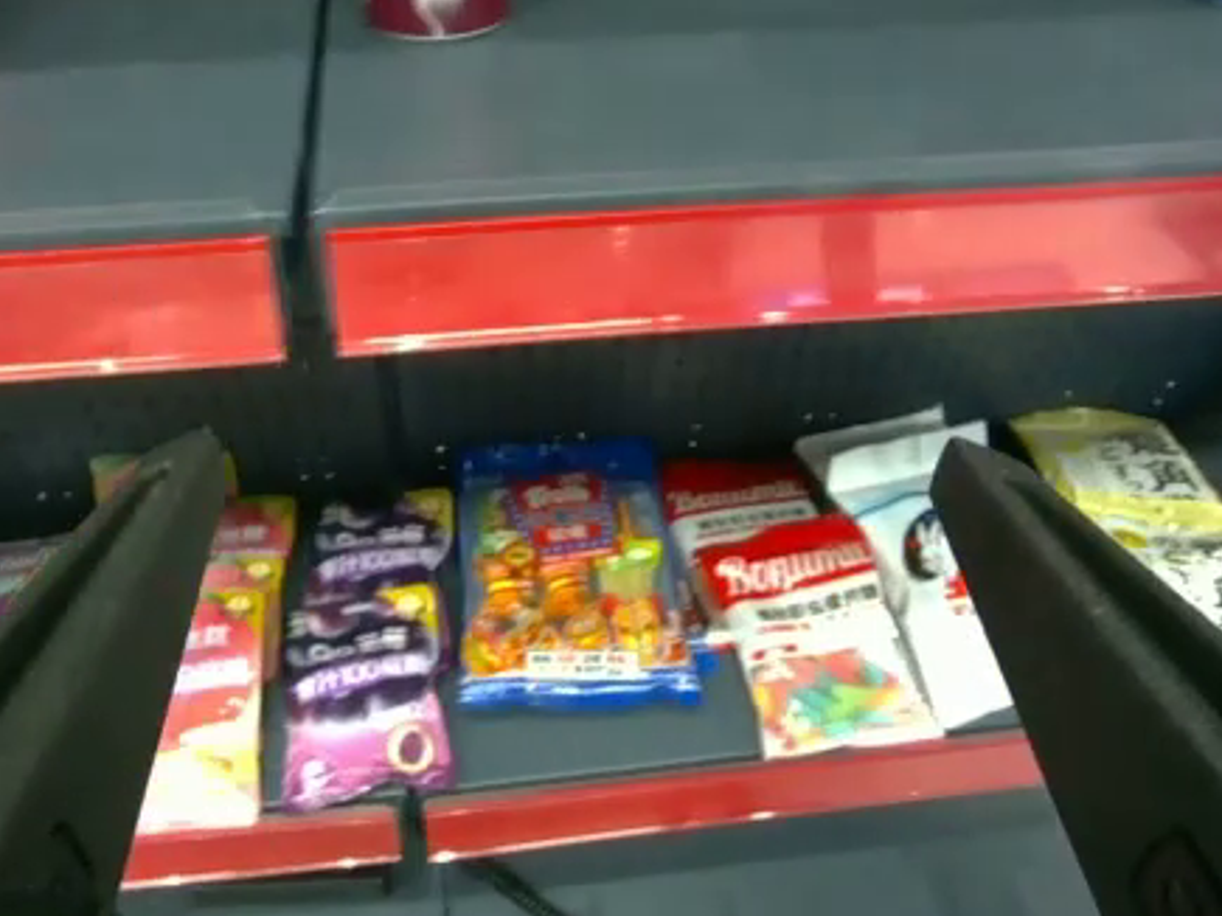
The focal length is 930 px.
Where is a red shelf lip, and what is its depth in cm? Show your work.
Pixel: (490, 282)
Opposite edges: (869, 198), (878, 316)
Apparent size = √((878 − 869)² + (316 − 198)²) = 118 px
Real size ≈ 3.9 cm
Depth = focal length × real size / apparent size = 930 × 3.9 / 118 = 30.7 cm
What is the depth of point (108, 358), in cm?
30.3
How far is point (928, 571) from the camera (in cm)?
65.9
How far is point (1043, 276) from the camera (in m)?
0.315
